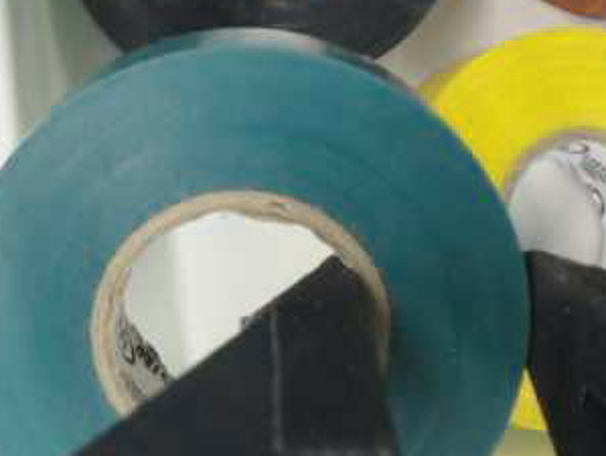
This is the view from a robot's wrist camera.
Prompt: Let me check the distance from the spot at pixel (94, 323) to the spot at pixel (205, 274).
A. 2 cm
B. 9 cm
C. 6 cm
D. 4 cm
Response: B

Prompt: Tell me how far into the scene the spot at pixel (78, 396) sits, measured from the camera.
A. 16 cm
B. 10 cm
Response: A

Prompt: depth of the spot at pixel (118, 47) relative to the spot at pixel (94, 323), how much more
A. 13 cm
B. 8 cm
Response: B

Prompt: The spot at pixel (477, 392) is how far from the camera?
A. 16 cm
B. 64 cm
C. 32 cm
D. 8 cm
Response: A

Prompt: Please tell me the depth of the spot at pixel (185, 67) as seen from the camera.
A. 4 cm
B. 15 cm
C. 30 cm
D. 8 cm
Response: B

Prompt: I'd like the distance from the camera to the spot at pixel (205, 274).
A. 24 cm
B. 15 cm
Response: A

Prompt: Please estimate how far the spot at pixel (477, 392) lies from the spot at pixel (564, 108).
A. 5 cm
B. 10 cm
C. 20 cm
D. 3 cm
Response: B

